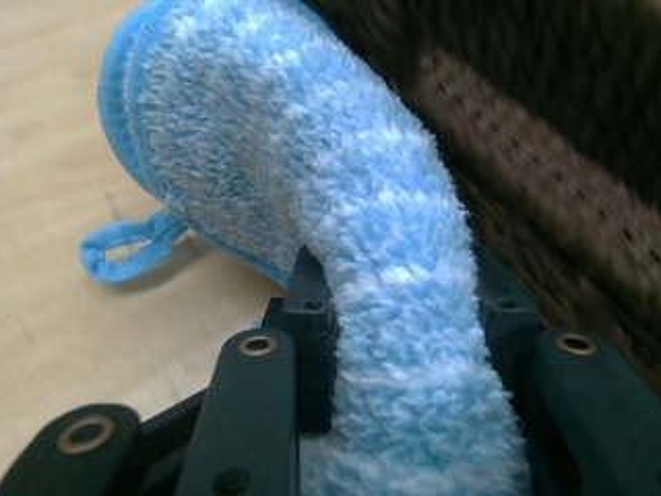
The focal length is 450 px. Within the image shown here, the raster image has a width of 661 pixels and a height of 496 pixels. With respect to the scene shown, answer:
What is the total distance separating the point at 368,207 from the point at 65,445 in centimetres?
5.5

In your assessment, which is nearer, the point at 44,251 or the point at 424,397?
the point at 424,397

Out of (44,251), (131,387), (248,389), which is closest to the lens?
(248,389)

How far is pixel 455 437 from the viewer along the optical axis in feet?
0.217

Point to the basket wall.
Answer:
(577,133)

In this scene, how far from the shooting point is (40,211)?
0.610ft

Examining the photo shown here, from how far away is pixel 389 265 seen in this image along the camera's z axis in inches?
2.95

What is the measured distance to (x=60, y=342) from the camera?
15.9 cm

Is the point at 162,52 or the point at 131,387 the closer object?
the point at 162,52

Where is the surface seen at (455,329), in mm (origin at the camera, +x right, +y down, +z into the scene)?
(20, 13, 72)

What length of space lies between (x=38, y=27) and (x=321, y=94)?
0.780ft

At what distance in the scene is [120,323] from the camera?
16.3 cm

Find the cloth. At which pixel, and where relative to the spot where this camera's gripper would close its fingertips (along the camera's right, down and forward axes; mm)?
(321, 156), offset (-15, -24, -31)

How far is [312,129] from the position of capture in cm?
8.3

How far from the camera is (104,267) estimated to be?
164 mm

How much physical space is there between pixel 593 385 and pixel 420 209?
0.037 metres

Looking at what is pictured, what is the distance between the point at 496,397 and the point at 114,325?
0.139 meters

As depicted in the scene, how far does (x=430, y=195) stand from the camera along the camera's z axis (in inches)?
3.13

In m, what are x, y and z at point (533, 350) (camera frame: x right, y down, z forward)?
(0.034, 0.017, 0.073)
